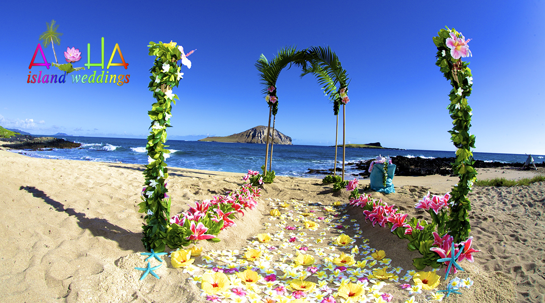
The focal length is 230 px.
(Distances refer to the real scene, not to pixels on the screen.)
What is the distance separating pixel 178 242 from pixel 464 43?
13.1 ft

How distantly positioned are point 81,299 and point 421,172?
16.1 metres

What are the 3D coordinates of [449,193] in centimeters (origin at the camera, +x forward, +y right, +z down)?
(300, 226, 54)

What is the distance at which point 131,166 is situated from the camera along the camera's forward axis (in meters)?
12.5

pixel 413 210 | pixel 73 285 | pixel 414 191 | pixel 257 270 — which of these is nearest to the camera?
pixel 73 285

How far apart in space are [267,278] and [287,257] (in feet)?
2.02

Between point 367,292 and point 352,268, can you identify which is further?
point 352,268

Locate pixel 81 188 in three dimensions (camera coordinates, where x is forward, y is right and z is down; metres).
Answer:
(4.54, -3.69, 0.72)

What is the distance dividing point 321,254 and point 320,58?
6.30m

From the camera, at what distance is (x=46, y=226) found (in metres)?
3.03

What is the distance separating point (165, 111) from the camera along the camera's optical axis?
2795mm

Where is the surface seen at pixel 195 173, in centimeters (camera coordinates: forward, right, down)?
(1109, -363, 102)

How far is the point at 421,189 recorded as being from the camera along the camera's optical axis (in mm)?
7703

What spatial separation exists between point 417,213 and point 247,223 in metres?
3.48

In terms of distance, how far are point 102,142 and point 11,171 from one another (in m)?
79.5

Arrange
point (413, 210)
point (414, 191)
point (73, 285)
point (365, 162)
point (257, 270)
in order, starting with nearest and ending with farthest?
1. point (73, 285)
2. point (257, 270)
3. point (413, 210)
4. point (414, 191)
5. point (365, 162)

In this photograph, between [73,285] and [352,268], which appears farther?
[352,268]

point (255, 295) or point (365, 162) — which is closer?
point (255, 295)

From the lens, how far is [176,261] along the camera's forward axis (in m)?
2.53

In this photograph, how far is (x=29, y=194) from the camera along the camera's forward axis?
370cm

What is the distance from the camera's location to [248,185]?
20.9ft

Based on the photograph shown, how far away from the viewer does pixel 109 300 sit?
199cm

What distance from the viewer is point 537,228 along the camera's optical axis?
411 cm
